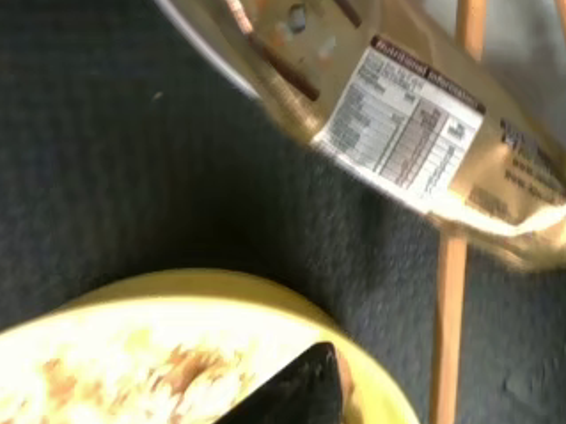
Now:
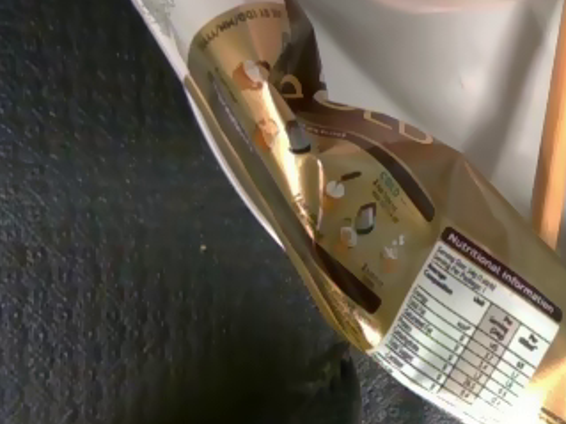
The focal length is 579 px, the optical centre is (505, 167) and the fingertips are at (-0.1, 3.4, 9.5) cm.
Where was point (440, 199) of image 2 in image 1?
[365, 10]
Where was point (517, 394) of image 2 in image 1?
[451, 173]
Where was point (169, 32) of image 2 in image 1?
out of view
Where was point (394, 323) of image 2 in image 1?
[335, 112]
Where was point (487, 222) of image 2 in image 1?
[409, 29]
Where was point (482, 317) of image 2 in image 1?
[414, 110]
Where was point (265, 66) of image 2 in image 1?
out of view
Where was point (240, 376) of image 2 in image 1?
[210, 212]
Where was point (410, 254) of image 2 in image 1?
[343, 55]
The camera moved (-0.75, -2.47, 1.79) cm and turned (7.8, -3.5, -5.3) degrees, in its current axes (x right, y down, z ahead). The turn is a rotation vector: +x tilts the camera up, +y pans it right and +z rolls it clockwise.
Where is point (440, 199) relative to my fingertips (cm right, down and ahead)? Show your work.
Match in image 1: (365, 10)
Lens distortion: small
Without the rotation = (365, 10) rotated by (-7.8, 3.5, 5.3) degrees = (416, 83)
Disparity in y = 83 - 199 = -116 px
Pixels from centre = 83 - 167 = -84 px
Depth = (focal length * move down - pixels from centre * move ahead) / disparity = (579 * (-2.47) - (-84) * 1.79) / (-116) = (-1430.13 - (-150.36)) / (-116) = -1279.77 / (-116) = 11.0 cm
Right of the camera = (x - centre x) * depth / focal length = (440 - 505) * 11.0 / 579 = -1.2 cm
Down from the camera = (y - centre y) * depth / focal length = (199 - 167) * 11.0 / 579 = 0.6 cm
From the fingertips = (right, down, depth) - fingertips = (-1.2, 0.6, 11.0) - (-0.1, 3.4, 9.5) = (-1.1, -2.8, 1.5) cm
Is that point where the fingertips would close? no
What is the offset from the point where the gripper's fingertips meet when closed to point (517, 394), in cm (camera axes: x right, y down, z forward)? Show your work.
Match in image 1: (451, 173)
Lens distortion: small
Without the rotation = (451, 173) rotated by (-7.8, 3.5, 5.3) degrees = (482, 249)
Disparity in y = 249 - 394 = -145 px
Pixels from centre = 249 - 167 = 82 px
Depth = (focal length * move down - pixels from centre * move ahead) / disparity = (579 * (-2.47) - 82 * 1.79) / (-145) = (-1430.13 - 146.78) / (-145) = -1576.91 / (-145) = 10.9 cm
Right of the camera = (x - centre x) * depth / focal length = (517 - 505) * 10.9 / 579 = 0.2 cm
Down from the camera = (y - centre y) * depth / focal length = (394 - 167) * 10.9 / 579 = 4.3 cm
From the fingertips = (right, down, depth) - fingertips = (0.2, 4.3, 10.9) - (-0.1, 3.4, 9.5) = (0.3, 0.9, 1.4) cm
Is that point where the fingertips would close? maybe
